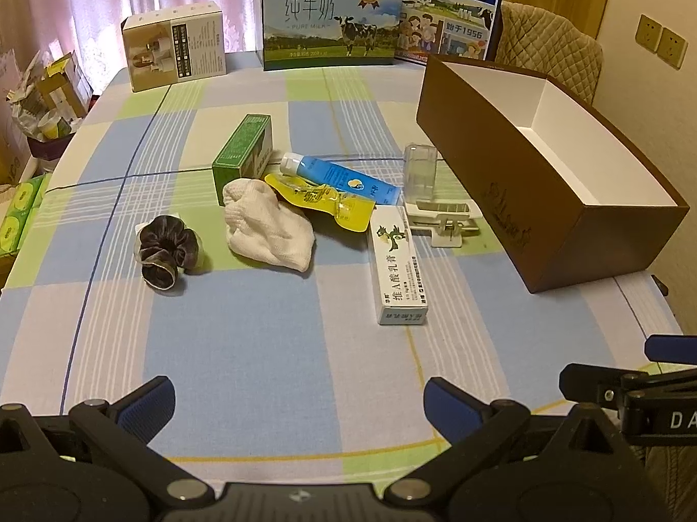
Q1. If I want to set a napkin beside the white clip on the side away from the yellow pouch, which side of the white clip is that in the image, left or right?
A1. right

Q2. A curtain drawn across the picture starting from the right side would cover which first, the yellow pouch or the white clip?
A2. the white clip

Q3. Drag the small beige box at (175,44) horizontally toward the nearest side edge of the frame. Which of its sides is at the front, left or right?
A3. left

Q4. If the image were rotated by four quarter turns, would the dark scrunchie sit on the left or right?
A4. left

